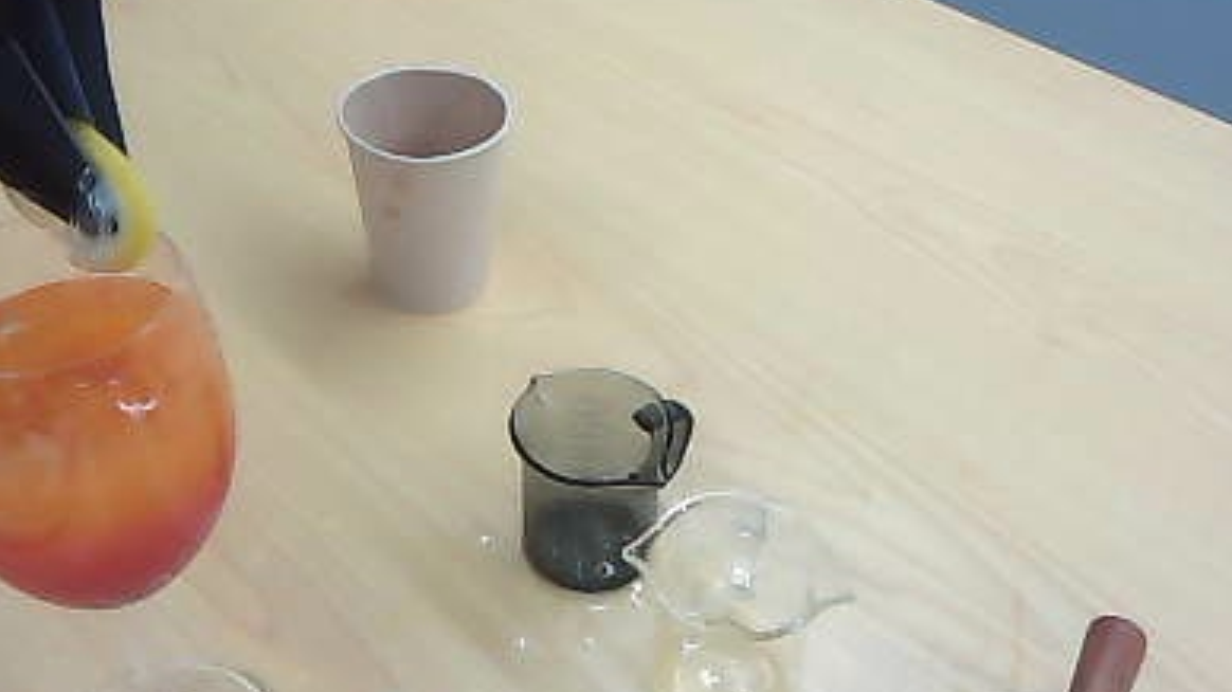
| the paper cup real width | 6 centimeters |
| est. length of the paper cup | 11 centimeters |
